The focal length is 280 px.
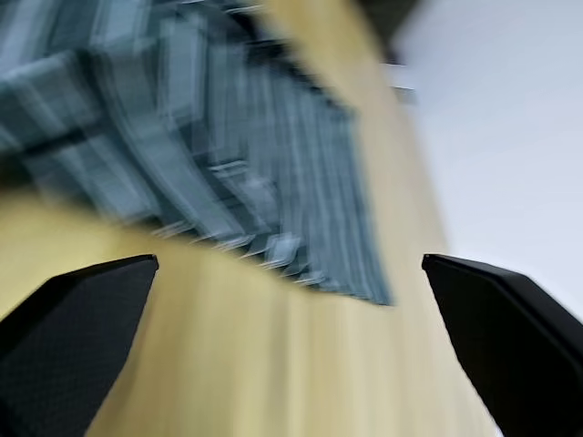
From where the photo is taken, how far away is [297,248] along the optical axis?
22.6 cm

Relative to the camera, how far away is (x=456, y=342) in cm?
8.0

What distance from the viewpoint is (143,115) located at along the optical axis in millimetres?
148

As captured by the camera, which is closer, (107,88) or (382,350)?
(107,88)

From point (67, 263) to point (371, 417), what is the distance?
25.8cm

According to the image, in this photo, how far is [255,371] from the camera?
16.5cm

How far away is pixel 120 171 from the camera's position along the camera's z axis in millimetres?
135

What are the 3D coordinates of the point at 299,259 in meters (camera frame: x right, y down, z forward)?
(0.005, 0.020, 0.225)

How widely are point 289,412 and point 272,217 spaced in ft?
0.44

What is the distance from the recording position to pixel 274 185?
0.744 feet

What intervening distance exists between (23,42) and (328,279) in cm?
23.6

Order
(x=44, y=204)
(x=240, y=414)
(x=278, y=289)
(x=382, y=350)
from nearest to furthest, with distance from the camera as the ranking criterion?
(x=44, y=204), (x=240, y=414), (x=278, y=289), (x=382, y=350)

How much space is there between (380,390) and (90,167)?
11.49 inches

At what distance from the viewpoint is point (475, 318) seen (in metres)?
0.07

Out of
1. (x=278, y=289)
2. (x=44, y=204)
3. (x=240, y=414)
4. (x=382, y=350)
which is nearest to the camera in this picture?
(x=44, y=204)

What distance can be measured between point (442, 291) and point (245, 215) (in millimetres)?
134

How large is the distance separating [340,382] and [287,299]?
87mm

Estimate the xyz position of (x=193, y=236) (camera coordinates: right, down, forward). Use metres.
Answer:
(-0.057, 0.001, 0.158)

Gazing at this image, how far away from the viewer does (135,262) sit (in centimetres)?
8.3

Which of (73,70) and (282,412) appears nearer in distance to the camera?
(73,70)

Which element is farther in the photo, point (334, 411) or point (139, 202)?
point (334, 411)

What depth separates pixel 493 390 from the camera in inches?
2.58

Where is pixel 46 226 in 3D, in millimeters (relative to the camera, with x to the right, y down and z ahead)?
(-99, -4, 110)
